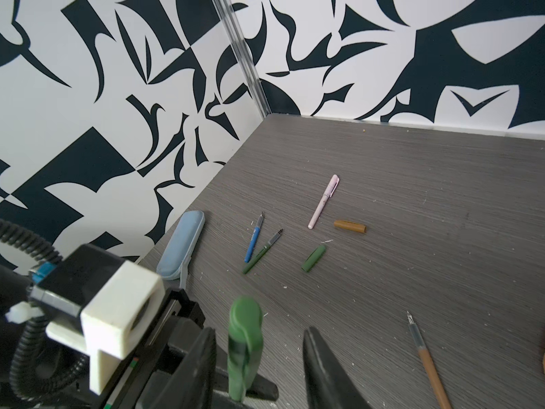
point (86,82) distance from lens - 48.9 cm
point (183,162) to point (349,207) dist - 51.2 cm
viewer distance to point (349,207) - 48.4 cm
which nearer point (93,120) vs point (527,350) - point (527,350)
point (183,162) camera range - 71.1 cm
